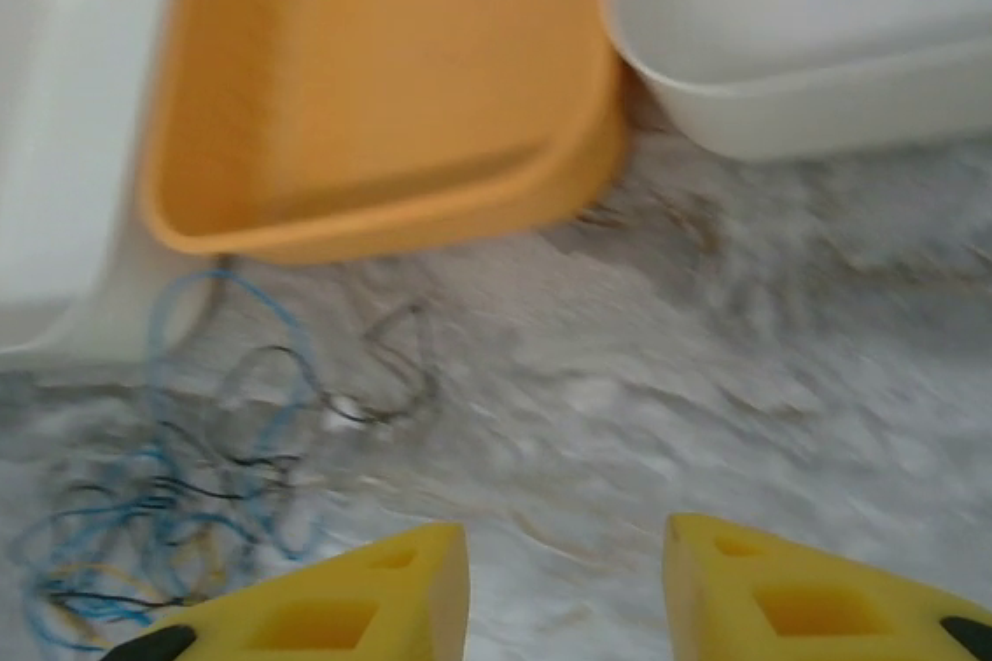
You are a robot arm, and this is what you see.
If you use the white tray at pixel (870, 100) as a reference, is the orange tray at pixel (380, 65) on the left or the right in the photo?
Answer: Left.
Moving the orange tray at pixel (380, 65) so it sits at the white tray at pixel (870, 100): farther from the camera, or closer to the camera?
Answer: Closer.
